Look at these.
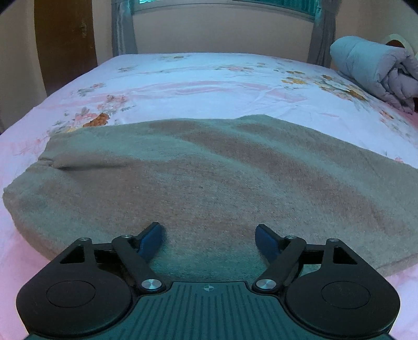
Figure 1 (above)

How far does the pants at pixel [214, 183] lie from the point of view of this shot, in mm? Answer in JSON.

{"value_mm": 178}

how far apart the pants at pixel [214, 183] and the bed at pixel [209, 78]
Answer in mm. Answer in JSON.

{"value_mm": 407}

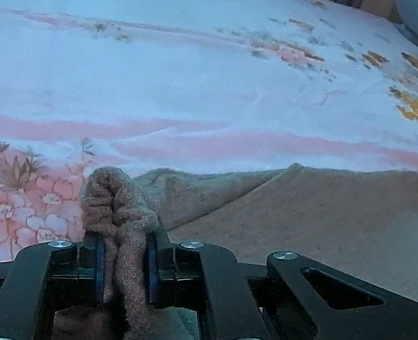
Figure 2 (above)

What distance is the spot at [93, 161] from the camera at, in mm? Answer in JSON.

{"value_mm": 257}

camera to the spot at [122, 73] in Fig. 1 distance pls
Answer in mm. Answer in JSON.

{"value_mm": 615}

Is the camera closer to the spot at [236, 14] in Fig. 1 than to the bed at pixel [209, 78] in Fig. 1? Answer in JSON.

{"value": false}

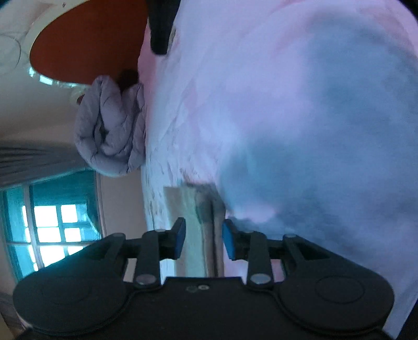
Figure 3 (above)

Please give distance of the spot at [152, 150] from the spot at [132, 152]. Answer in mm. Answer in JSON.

{"value_mm": 283}

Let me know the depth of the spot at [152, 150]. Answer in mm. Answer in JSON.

{"value_mm": 596}

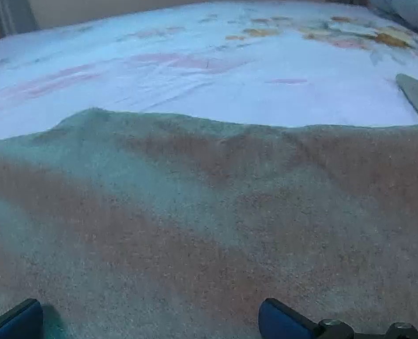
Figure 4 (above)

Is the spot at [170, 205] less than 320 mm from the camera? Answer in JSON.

{"value": true}

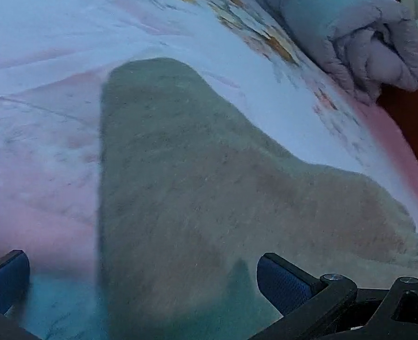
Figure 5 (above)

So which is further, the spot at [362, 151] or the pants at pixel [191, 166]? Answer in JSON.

{"value": "spot at [362, 151]"}

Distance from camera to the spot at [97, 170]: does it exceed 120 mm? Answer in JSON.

{"value": true}

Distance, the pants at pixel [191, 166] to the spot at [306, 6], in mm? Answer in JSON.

{"value_mm": 890}

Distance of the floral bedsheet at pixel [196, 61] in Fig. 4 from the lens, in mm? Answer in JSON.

{"value_mm": 425}

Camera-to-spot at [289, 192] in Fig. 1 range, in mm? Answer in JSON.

{"value_mm": 180}

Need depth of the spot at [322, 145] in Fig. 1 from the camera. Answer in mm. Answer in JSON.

{"value_mm": 231}

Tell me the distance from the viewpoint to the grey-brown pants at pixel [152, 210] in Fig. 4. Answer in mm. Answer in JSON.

{"value_mm": 174}

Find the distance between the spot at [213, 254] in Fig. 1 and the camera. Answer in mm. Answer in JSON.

{"value_mm": 134}

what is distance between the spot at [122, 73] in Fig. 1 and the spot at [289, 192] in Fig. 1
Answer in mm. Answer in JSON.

{"value_mm": 734}

